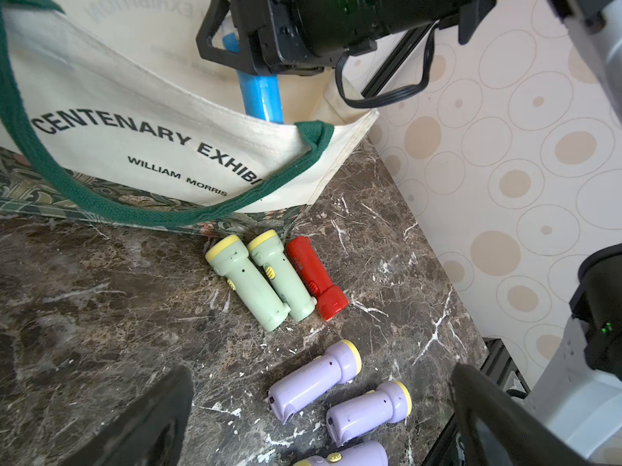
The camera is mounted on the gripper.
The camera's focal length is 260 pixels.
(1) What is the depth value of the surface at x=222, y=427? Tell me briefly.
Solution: The distance between the lens and the surface at x=222, y=427 is 27.3 cm.
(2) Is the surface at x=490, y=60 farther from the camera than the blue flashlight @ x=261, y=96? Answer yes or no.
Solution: yes
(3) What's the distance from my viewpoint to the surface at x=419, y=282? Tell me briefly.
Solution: In this image, the depth of the surface at x=419, y=282 is roughly 56.3 cm.
